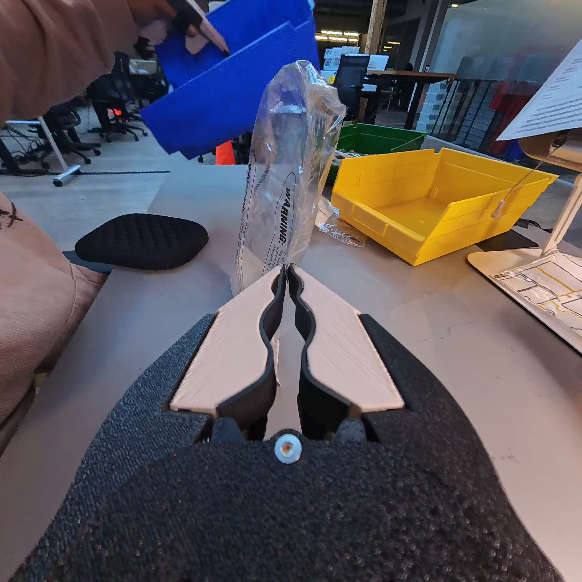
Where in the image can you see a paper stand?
(550, 241)

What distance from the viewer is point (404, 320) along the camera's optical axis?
0.286 m

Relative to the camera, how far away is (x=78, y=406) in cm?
20.2

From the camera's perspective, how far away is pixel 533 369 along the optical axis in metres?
0.243

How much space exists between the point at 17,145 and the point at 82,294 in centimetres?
446.0

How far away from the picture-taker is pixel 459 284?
1.117ft

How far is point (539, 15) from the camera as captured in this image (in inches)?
122.41

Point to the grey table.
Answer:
(409, 330)

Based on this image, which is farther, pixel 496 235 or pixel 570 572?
pixel 496 235

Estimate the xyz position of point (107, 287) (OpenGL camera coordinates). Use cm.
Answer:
(-23.3, 0.5, -31.1)

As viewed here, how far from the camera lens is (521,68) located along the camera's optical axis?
3378 millimetres

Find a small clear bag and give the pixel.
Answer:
(340, 229)

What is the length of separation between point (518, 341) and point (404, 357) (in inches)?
11.37

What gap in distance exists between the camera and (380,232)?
37.9cm

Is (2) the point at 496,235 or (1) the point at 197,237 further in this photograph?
(2) the point at 496,235

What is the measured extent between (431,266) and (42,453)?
465 millimetres

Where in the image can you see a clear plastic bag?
(283,163)

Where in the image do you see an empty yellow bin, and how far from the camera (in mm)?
(434,201), 556 mm

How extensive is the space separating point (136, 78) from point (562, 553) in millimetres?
7030

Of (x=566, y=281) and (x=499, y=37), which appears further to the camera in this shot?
(x=499, y=37)

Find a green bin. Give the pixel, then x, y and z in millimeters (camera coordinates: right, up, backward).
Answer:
(378, 138), at (264, 461, -739)

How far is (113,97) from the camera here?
3552mm

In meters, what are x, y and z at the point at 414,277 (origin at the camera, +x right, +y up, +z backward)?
(0.176, 0.019, -0.348)
